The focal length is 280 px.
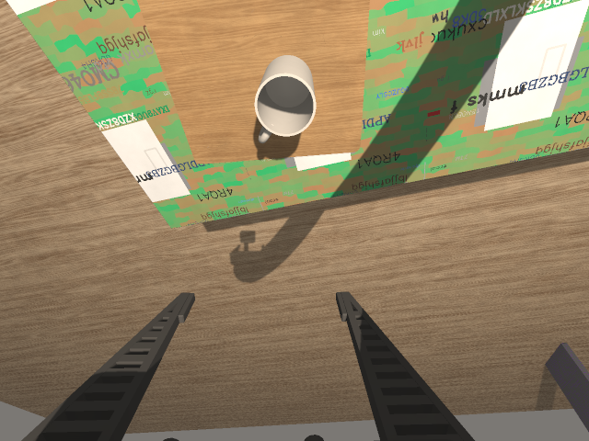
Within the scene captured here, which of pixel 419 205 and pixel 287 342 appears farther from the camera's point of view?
pixel 287 342

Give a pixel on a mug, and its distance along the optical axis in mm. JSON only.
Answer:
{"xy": [285, 98], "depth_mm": 415}

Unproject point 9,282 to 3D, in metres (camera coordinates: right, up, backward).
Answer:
(-1.923, -0.419, -1.878)

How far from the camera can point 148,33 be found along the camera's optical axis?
368 millimetres

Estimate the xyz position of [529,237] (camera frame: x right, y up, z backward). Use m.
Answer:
(1.304, -0.094, -1.542)

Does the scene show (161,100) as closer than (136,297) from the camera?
Yes

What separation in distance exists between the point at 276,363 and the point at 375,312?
46.65 inches

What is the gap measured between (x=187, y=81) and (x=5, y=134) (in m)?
1.354

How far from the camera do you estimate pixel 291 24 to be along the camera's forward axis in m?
0.359

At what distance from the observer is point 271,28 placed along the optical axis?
362 mm

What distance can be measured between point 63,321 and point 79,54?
2.582m

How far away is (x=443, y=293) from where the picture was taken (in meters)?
1.890

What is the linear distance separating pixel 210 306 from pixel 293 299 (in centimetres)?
61.2

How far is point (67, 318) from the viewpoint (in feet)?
7.112

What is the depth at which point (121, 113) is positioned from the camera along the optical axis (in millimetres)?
437

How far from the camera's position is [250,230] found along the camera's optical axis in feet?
5.039

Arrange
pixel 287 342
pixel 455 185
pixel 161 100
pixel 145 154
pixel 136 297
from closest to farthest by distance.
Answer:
pixel 161 100, pixel 145 154, pixel 455 185, pixel 136 297, pixel 287 342

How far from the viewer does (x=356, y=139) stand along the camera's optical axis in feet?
1.504
